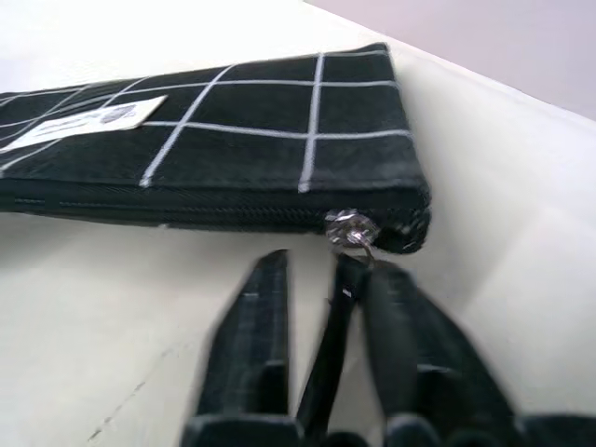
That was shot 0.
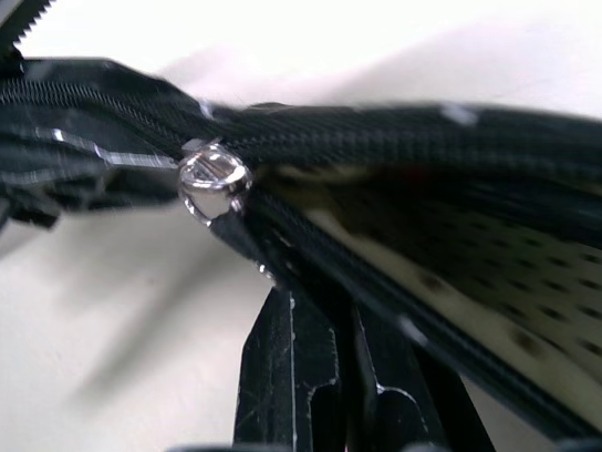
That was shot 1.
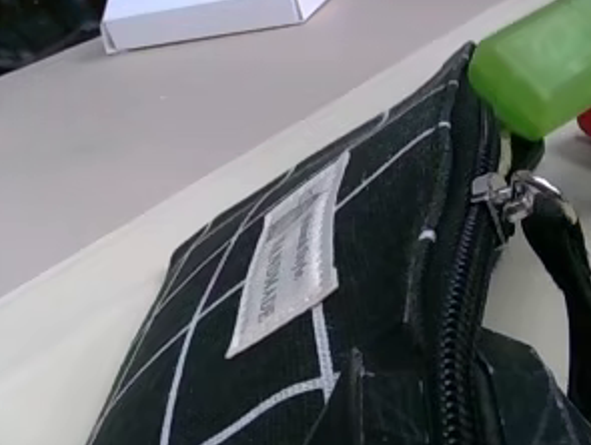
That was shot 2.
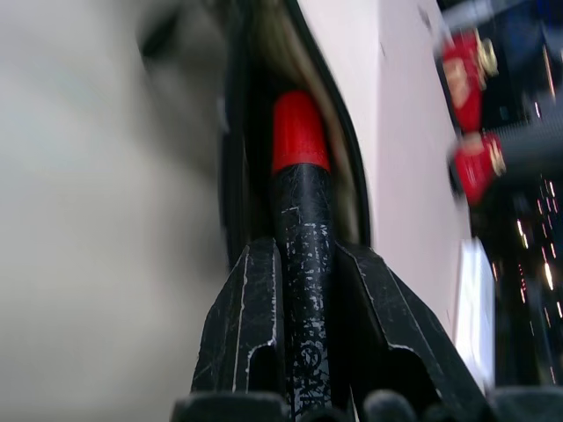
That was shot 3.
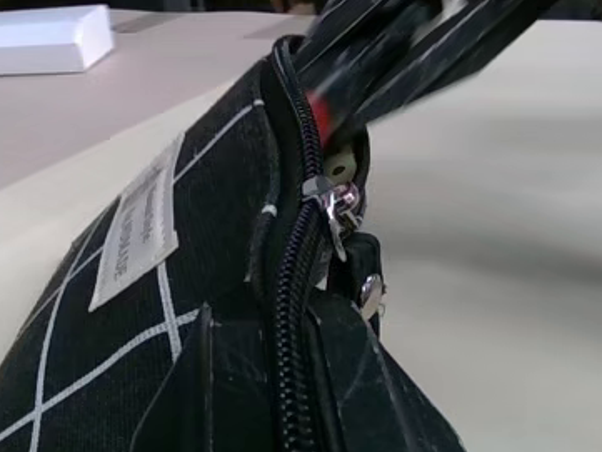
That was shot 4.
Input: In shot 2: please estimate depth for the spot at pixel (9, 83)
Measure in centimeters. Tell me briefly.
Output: 69.4 cm.
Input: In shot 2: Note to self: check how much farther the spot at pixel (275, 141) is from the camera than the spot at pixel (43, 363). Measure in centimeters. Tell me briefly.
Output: Approximately 11.6 cm.
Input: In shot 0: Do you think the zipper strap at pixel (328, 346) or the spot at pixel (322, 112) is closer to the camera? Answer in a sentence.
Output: The zipper strap at pixel (328, 346) is closest.
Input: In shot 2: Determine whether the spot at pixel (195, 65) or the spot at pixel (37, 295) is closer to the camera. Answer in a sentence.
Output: It's the spot at pixel (37, 295).
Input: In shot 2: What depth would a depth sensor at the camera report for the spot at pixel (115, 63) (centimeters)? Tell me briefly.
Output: Estimated at 64.5 cm.
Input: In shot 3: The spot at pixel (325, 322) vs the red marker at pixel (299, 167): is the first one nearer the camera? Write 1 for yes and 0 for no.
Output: 1
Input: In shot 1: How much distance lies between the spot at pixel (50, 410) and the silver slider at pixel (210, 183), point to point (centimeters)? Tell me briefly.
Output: About 13.4 cm, straight-line.
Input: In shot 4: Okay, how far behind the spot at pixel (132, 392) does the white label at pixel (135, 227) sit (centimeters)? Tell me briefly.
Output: Roughly 4.7 cm farther from the camera.
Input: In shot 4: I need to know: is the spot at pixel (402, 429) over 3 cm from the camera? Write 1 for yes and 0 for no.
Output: 1
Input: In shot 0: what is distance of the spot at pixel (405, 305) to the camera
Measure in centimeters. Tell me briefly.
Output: Depth: 7.5 cm.
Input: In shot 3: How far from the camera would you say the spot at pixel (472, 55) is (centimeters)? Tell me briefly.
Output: About 59.9 cm.
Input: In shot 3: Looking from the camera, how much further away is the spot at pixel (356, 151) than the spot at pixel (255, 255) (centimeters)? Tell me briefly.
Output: Something like 2.8 cm.
